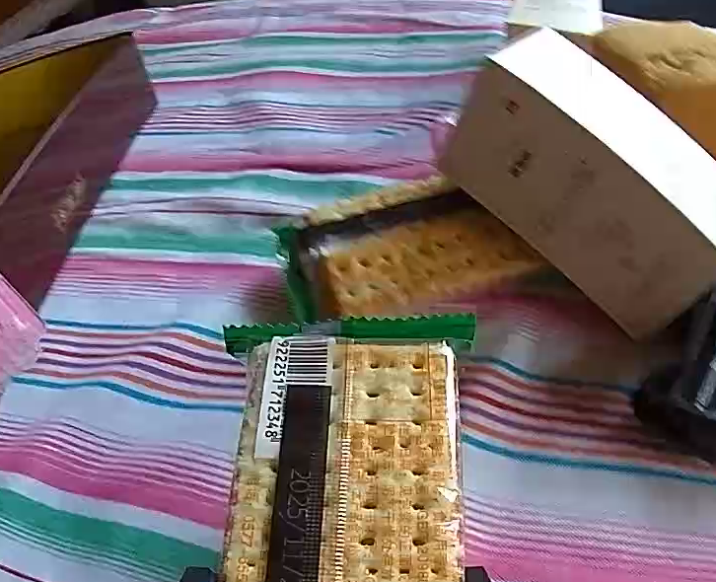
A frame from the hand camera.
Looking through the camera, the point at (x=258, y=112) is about 13.1 inches away.
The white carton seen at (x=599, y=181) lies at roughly 6.7 inches from the camera.
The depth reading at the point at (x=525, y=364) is 7.5 inches.
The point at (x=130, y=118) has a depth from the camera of 12.8 inches.
